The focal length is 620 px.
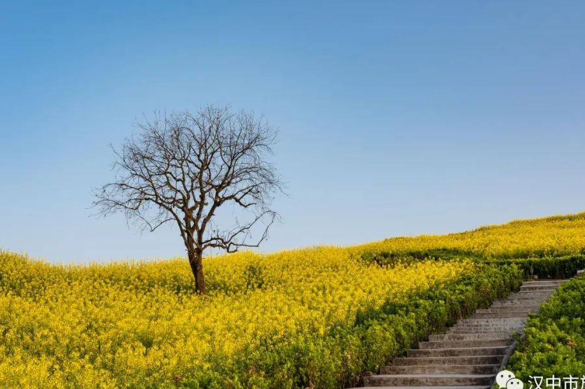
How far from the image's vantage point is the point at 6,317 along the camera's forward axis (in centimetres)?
1985

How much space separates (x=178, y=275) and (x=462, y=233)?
2339 cm

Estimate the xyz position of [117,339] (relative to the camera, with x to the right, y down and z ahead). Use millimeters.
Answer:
(-4802, 4001, 17048)

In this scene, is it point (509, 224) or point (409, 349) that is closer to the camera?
point (409, 349)

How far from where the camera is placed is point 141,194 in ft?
87.1

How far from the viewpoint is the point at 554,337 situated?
11288 mm

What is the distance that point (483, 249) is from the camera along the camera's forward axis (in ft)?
108

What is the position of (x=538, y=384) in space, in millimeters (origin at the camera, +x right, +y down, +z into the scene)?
(3378, 2622, 8576)

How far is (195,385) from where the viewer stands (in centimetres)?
862

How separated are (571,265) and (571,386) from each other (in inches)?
741

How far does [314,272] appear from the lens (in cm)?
2963

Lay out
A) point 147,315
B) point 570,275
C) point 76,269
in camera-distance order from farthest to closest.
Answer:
point 76,269
point 570,275
point 147,315

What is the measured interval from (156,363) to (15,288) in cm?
1714

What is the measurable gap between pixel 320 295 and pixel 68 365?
8743mm

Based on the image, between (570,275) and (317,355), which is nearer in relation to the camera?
(317,355)

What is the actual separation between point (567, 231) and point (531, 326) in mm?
26507

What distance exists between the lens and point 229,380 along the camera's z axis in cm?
903

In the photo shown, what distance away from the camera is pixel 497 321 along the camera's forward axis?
16418 millimetres

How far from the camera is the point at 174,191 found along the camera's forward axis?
86.5ft

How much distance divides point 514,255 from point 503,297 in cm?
1032

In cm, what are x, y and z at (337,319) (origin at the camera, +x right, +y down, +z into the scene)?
(113, 311, 1548)

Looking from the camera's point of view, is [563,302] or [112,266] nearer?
[563,302]

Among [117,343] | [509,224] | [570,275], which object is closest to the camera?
[117,343]
